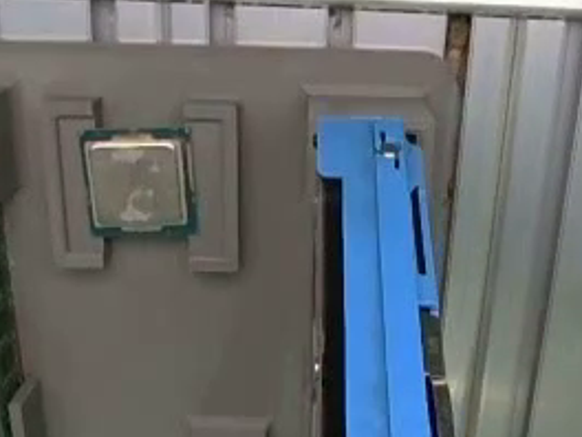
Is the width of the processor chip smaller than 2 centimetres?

No.

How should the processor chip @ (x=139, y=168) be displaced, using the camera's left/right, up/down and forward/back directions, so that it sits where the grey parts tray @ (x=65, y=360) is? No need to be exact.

Left 4 centimetres, then down 7 centimetres, then forward 4 centimetres.

